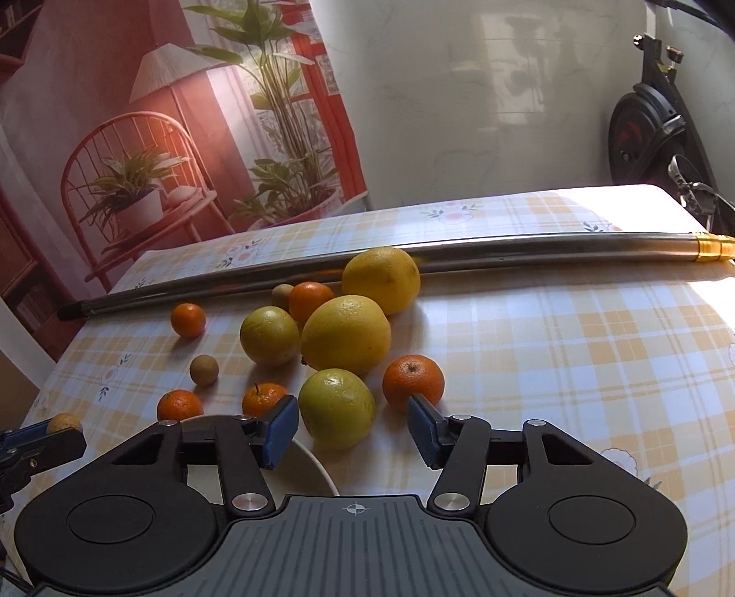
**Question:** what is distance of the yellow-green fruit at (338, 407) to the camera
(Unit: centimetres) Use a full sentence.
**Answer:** The yellow-green fruit at (338, 407) appears at a camera distance of 18 cm.

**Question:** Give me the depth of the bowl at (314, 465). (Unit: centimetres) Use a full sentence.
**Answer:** The scene depth at the bowl at (314, 465) is 17 cm.

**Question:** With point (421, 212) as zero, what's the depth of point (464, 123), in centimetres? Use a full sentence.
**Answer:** Taking point (421, 212) as the reference, point (464, 123) is farther away by 71 cm.

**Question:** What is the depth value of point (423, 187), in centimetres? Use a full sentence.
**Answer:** Measured from the camera, point (423, 187) is 132 cm away.

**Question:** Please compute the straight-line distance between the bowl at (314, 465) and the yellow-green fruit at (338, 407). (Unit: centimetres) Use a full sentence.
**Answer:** Measured in 3D, the distance from the bowl at (314, 465) to the yellow-green fruit at (338, 407) is 4 cm.

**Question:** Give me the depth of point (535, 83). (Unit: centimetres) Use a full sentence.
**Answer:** The range from the camera to point (535, 83) is 91 cm.

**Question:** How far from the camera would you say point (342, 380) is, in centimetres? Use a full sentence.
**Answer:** Point (342, 380) appears at a camera distance of 19 cm.

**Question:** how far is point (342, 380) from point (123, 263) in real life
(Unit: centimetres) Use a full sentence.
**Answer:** The distance from point (123, 263) to point (342, 380) is 93 cm.

